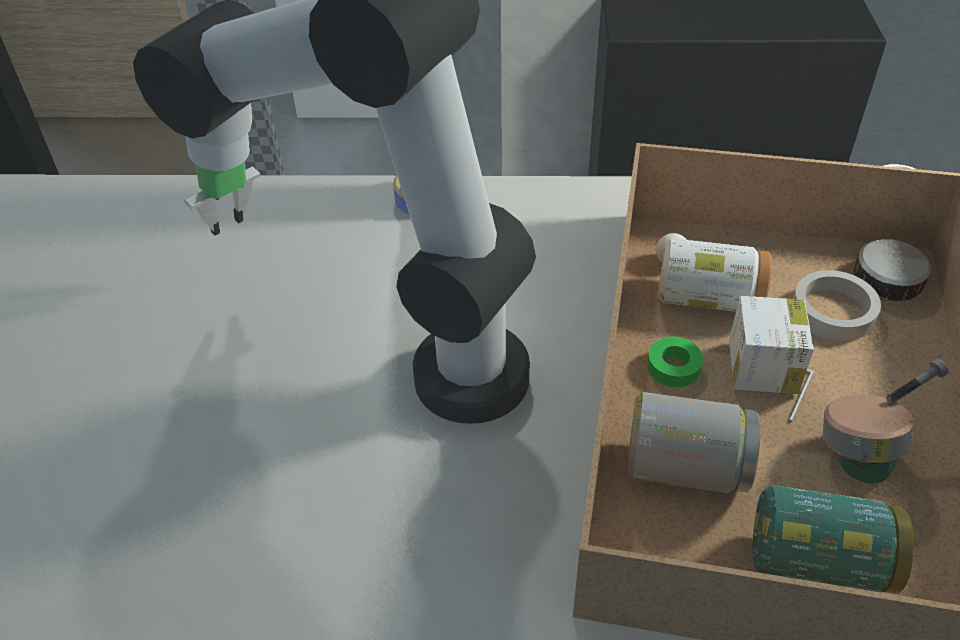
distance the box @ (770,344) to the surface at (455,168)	40 centimeters
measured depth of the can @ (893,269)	113 centimeters
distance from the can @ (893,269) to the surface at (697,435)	41 centimeters
